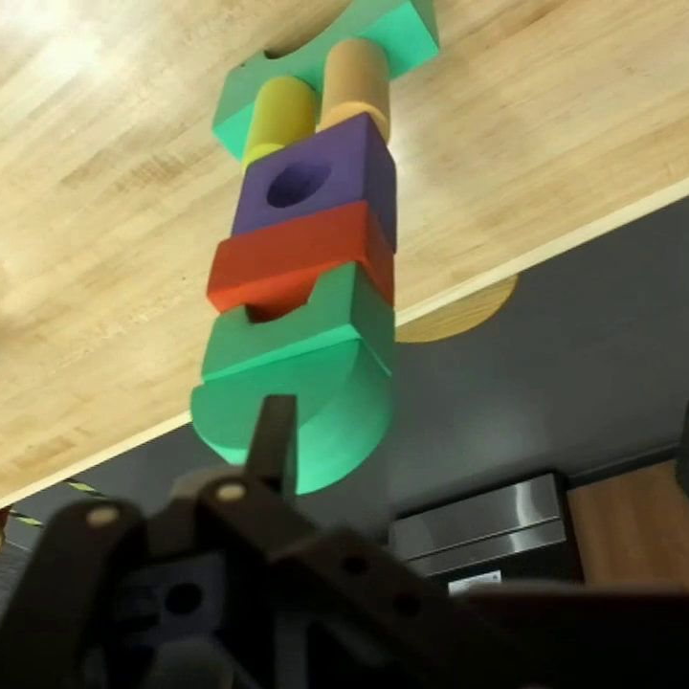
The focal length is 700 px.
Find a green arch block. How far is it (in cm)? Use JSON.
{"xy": [346, 314], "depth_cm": 27.2}
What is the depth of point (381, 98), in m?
0.39
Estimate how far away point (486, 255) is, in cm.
66.1
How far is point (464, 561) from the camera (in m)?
3.02
